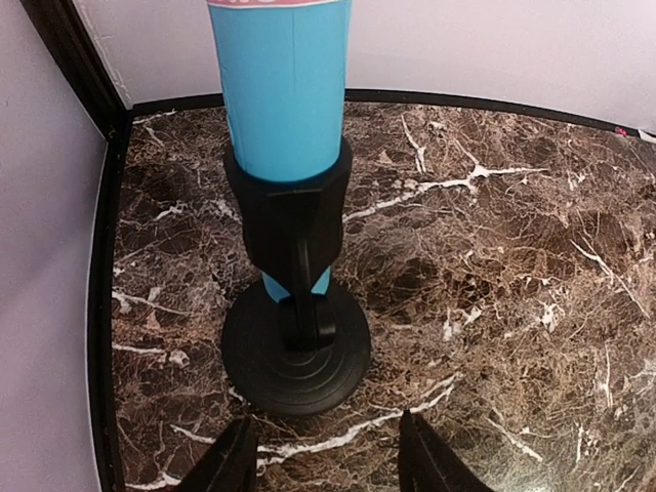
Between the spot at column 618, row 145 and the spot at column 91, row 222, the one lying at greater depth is the spot at column 618, row 145.
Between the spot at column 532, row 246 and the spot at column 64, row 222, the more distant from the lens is the spot at column 532, row 246.
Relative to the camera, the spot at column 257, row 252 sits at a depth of 4.8 inches.
